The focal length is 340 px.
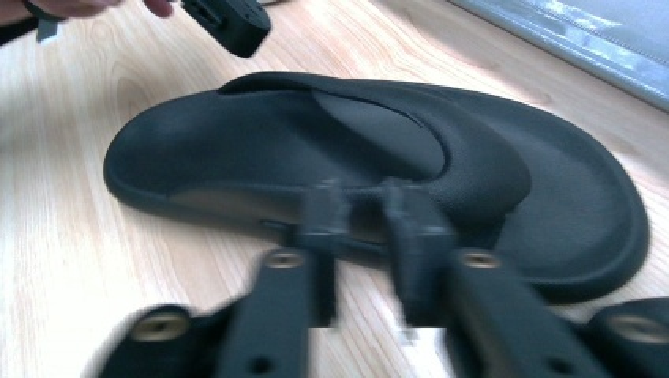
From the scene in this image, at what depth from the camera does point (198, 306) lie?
17.6 centimetres

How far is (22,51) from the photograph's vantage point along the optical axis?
14.08 inches

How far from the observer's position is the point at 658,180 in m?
0.167

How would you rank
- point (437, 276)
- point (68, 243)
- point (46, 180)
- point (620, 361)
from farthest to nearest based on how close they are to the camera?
point (46, 180) → point (68, 243) → point (437, 276) → point (620, 361)

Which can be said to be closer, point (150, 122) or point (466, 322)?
point (466, 322)

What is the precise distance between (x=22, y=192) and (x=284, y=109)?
0.207 meters

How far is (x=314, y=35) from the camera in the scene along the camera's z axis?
0.917 feet

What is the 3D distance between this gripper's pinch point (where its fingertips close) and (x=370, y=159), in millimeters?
60

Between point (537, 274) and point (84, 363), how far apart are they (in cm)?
21.4

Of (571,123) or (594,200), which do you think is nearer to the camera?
(594,200)

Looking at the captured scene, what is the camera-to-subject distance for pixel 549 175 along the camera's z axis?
165mm

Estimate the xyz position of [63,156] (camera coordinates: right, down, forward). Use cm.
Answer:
(-20.4, -2.4, 25.7)

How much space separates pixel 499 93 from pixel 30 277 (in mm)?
307

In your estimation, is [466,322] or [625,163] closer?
[466,322]

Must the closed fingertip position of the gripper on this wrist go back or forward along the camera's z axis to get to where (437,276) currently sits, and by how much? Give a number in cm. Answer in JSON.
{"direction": "back", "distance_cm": 3.6}

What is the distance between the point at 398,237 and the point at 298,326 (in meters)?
0.034

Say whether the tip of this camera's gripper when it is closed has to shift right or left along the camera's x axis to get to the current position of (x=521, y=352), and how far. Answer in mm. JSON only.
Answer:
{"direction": "right", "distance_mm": 18}

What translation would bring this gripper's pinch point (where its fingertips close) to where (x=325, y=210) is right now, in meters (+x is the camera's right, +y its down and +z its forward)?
(-0.011, -0.001, -0.026)

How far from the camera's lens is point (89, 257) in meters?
0.205

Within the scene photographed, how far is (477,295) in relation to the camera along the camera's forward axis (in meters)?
0.061

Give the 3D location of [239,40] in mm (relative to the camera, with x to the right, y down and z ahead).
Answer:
(-46, -73, 168)

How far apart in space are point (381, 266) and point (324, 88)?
9.8 centimetres

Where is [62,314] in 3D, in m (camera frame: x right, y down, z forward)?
(-0.150, 0.070, 0.188)

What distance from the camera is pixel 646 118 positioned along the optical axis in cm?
18.5

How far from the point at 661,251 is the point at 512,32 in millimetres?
164

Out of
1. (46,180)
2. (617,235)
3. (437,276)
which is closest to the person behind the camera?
(437,276)

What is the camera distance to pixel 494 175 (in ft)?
0.408
